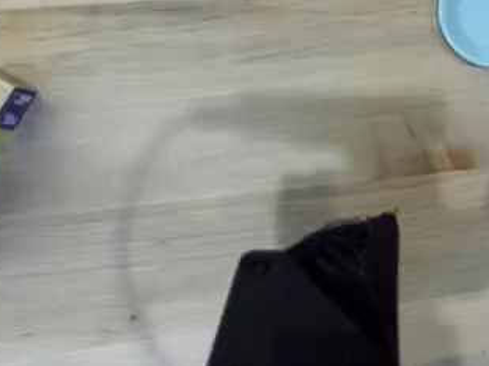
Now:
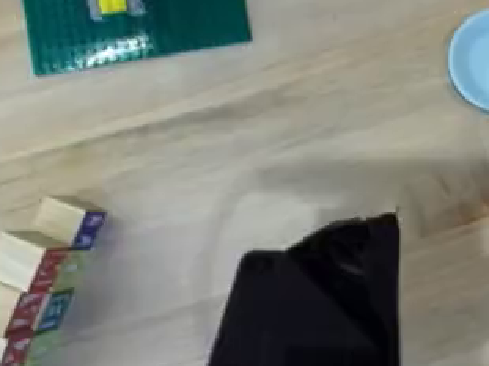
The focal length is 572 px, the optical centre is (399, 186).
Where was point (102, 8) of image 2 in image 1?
out of view
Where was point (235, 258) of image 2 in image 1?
[176, 168]
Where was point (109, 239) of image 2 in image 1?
[35, 122]
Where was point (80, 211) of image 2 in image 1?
[7, 86]
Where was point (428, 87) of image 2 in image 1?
[413, 25]
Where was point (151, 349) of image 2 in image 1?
[69, 250]
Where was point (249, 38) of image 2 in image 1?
out of view
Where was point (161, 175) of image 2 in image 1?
[106, 63]
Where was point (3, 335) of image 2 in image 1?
out of view
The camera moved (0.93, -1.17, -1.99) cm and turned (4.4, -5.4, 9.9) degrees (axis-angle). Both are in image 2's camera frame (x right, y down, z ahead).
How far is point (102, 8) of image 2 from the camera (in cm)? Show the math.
Match in image 1: out of view, so can't triangulate
Depth ≈ 36.1 cm
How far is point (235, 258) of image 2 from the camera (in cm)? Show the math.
Match in image 1: (176, 168)
Lens distortion: small
With the camera's turn undone = (176, 168) rotated by (-4.4, 5.4, -9.9) degrees = (239, 245)
Shift in y = 245 - 258 = -13 px
Pixels from centre = 245 - 186 = 59 px
Depth = (focal length · move down - pixels from centre · move ahead) / shift = (572 · (-1.17) - 59 · (-1.99)) / (-13) = (-669.24 - (-117.41)) / (-13) = -551.83 / (-13) = 42.4 cm
